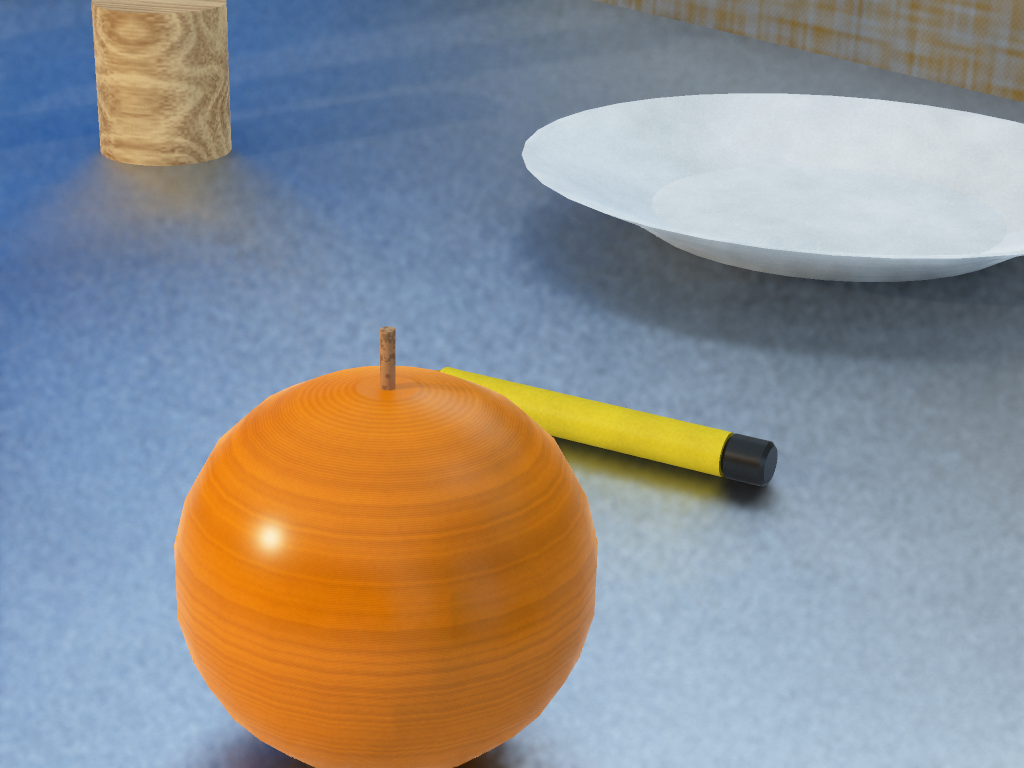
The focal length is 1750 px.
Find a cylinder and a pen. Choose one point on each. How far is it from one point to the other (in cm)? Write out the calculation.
Cylinder: pixel (162, 80), depth ≈ 64.4 cm
Pen: pixel (639, 432), depth ≈ 41.6 cm
Gap across the image ≈ 20.1 cm
Depth gap = 64.4 - 41.6 = 22.8 cm
Straight-line distance = √(gap across the image² + depth gap²) = √(20.1² + 22.8²) = 30.4 cm
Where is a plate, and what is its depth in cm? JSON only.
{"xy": [799, 181], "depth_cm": 64.5}
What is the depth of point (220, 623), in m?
0.272
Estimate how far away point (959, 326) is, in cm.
51.5
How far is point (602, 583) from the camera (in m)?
0.363
